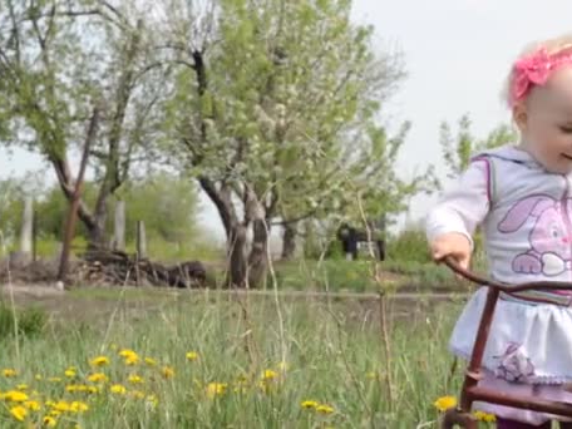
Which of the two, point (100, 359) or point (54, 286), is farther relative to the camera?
point (54, 286)

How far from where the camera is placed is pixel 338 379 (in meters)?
4.07

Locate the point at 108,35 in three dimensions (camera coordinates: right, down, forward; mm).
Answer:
(-2450, -2467, 17250)

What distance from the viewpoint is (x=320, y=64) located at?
15695 millimetres

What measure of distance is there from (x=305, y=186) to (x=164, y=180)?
14.5 feet

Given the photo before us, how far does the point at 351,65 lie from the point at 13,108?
4608 millimetres

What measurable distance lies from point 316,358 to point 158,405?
91 cm

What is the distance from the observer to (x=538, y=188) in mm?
2398

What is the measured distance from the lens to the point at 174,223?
2925 centimetres

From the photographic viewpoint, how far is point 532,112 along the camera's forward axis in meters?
2.32

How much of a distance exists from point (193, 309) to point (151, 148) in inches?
454

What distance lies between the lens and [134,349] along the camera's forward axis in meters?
4.92

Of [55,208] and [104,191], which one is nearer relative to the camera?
[104,191]

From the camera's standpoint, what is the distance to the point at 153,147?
16.9 meters

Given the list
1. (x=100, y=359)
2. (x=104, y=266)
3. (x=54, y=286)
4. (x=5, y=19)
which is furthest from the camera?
(x=5, y=19)

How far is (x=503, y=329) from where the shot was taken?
234 centimetres

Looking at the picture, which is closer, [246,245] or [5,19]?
[246,245]

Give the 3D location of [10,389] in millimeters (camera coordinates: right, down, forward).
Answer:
(-932, 592, 4230)

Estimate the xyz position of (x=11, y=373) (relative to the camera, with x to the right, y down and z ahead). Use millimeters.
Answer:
(-914, 529, 4168)

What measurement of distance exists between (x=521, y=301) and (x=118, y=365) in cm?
243

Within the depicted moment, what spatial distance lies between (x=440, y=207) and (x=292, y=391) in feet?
4.77

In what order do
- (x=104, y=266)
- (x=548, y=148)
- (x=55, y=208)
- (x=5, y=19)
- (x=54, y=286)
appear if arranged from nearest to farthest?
(x=548, y=148)
(x=54, y=286)
(x=104, y=266)
(x=5, y=19)
(x=55, y=208)

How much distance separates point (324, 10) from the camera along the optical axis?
15.7 m
